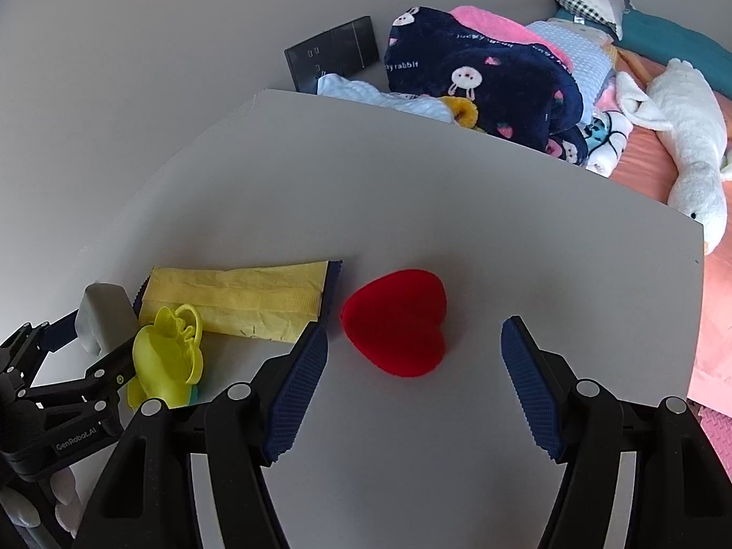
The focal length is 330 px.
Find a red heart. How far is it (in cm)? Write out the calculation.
Pixel: (394, 316)
Edges: (393, 272), (393, 374)
Size in pixels = 374 - 272 = 102 px
Real size ≈ 4.4 cm
Distance from the camera = focal length × real size / size in pixels = 330 × 4.4 / 102 = 14.2 cm
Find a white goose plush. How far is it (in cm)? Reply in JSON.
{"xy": [677, 105], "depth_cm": 56.6}
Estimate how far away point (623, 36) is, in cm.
106.2
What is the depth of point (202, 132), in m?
0.32
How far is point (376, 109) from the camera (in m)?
0.28
